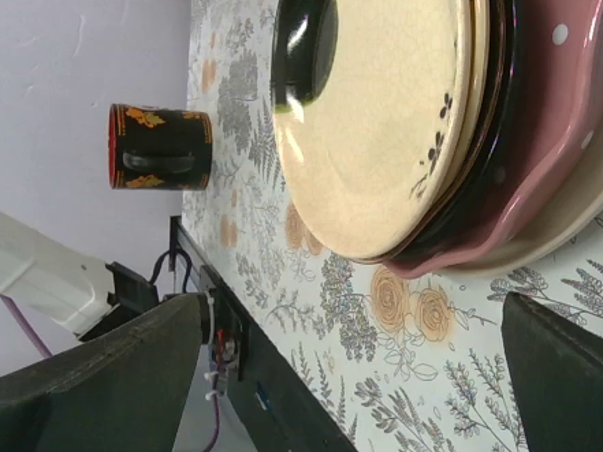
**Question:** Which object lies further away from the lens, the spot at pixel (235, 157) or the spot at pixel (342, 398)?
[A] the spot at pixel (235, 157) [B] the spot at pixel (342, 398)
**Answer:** [A]

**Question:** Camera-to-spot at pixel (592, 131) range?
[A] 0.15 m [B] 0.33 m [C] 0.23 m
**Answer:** [A]

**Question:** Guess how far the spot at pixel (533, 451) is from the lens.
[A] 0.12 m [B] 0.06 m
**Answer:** [A]

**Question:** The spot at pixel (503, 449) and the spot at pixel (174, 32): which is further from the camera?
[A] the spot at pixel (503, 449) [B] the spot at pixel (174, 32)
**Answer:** [B]

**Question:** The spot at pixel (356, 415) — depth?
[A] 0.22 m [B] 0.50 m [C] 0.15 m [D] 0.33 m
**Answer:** [D]

